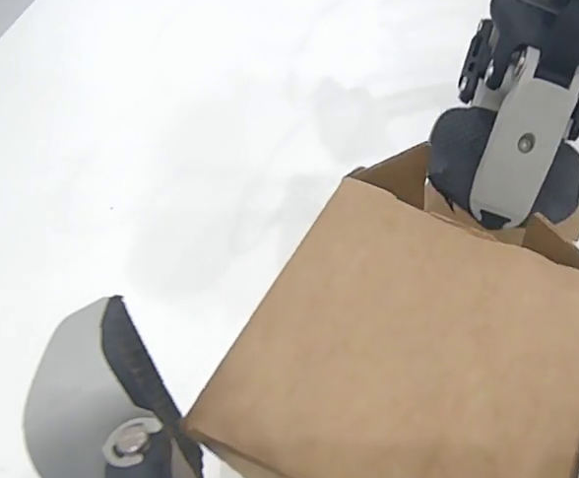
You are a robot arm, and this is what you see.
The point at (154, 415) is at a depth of four inches.
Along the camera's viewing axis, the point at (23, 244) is ten inches out.
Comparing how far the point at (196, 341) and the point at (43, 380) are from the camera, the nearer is the point at (43, 380).
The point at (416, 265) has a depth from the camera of five inches.
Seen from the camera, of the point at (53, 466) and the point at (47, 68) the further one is the point at (47, 68).
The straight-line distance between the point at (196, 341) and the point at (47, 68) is nine inches.
